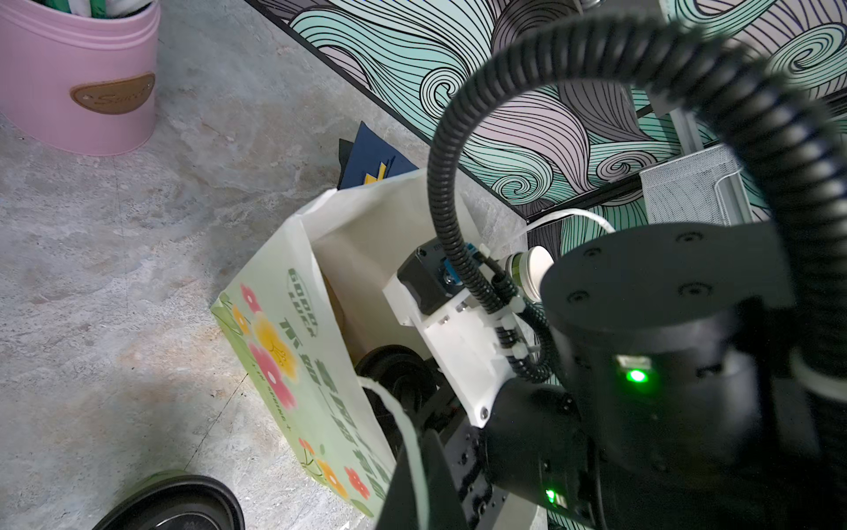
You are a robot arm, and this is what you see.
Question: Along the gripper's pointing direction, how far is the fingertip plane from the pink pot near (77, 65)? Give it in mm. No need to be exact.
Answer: 178 millimetres.

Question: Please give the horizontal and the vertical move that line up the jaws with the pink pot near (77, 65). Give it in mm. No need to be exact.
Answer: 225 millimetres to the left; 115 millimetres up.

